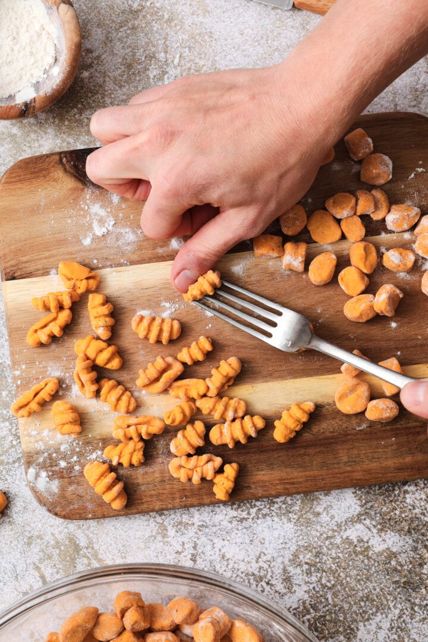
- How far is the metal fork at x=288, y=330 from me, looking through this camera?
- Maybe 0.492 m.
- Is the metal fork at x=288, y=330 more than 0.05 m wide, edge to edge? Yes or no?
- no
